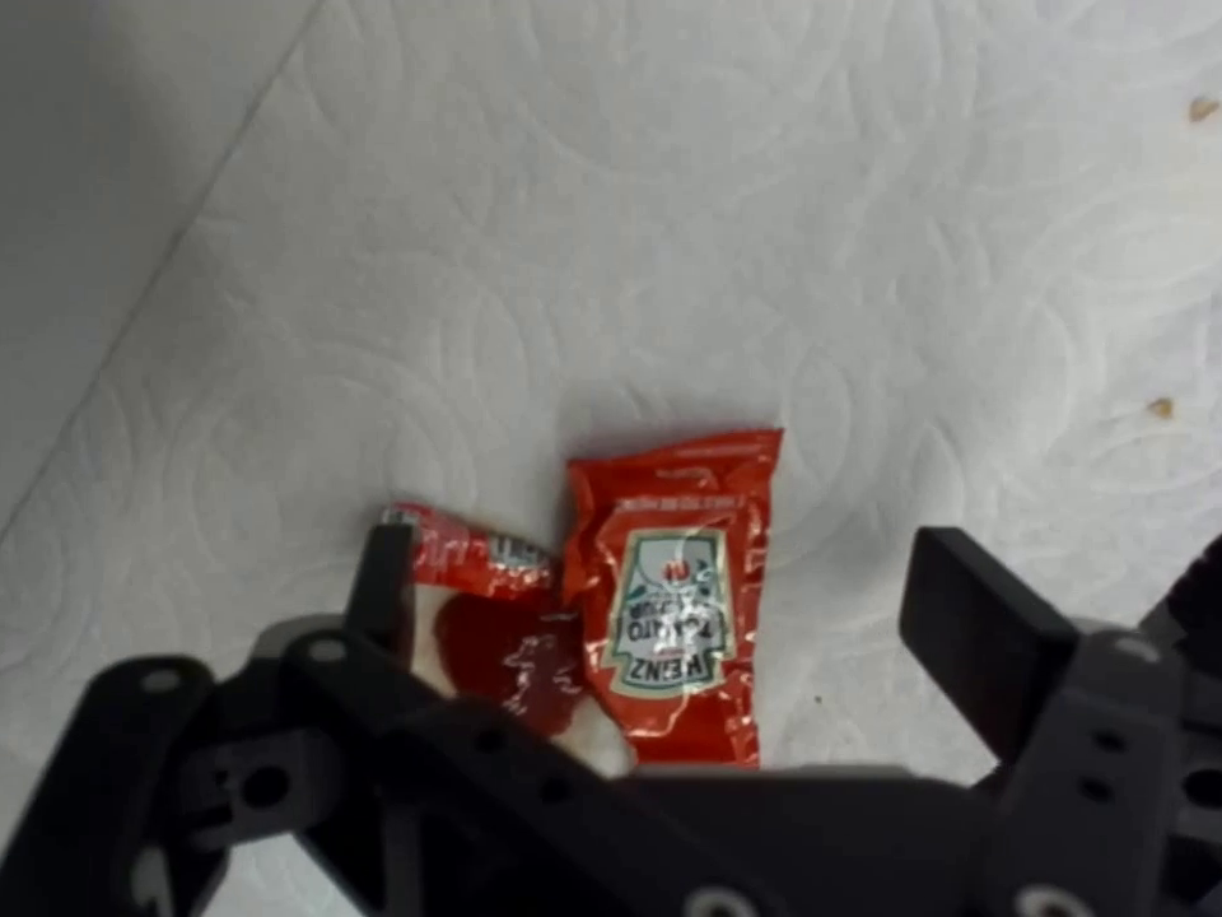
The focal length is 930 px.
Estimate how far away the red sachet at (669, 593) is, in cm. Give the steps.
Real size ~ 3.6 cm
Endpoints: (564, 588), (758, 598)
Size in the image = sqrt((758 - 564)**2 + (598 - 588)**2) = 194 px
Depth = focal length * real size / size in the image = 930 * 3.6 / 194 = 17.3 cm
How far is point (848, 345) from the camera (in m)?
0.16
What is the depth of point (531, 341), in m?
0.17
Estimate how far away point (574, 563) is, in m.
0.17
